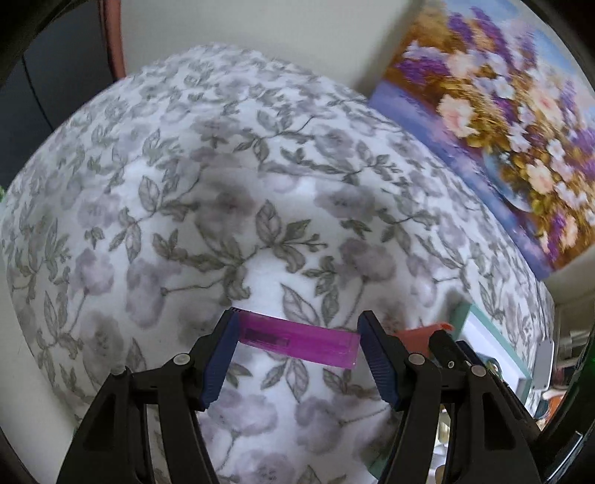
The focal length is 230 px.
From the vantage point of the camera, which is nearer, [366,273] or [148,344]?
[148,344]

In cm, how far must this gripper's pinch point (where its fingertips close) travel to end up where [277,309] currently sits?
7.2

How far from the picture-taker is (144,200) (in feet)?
0.68

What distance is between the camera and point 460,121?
268 mm

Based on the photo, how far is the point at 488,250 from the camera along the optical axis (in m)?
0.29

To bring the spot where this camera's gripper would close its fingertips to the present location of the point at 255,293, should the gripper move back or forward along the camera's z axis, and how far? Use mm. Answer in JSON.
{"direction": "forward", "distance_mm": 70}

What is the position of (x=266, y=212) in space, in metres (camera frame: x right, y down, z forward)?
(-0.031, -0.044, 0.229)

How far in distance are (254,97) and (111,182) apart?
25.0cm

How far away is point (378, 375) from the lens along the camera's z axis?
9.3 cm

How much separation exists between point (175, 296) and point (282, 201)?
0.14m

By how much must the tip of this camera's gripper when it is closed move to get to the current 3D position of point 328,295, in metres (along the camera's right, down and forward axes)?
(0.031, 0.002, 0.082)

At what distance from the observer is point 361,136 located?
1.006 ft

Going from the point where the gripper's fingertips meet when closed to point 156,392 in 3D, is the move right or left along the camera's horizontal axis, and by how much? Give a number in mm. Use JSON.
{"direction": "left", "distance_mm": 53}

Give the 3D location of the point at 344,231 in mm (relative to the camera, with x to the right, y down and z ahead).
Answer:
(52, -26, 240)

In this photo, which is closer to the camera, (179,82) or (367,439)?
(367,439)

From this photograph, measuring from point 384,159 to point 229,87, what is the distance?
11.15 inches

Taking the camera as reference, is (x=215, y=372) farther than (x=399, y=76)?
No

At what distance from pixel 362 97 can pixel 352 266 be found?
356 millimetres

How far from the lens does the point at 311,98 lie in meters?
0.32

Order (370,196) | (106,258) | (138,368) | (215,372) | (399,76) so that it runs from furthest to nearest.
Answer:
(399,76) > (370,196) > (106,258) > (138,368) > (215,372)

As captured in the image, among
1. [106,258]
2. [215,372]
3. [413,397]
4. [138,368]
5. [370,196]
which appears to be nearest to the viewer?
[413,397]

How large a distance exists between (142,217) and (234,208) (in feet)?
0.33

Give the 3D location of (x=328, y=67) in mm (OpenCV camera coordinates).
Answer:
(67, -395, 357)

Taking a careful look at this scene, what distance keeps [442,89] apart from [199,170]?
15.74 inches

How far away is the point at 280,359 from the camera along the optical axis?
0.604 feet

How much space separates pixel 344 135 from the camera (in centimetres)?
29.9

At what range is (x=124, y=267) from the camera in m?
0.18
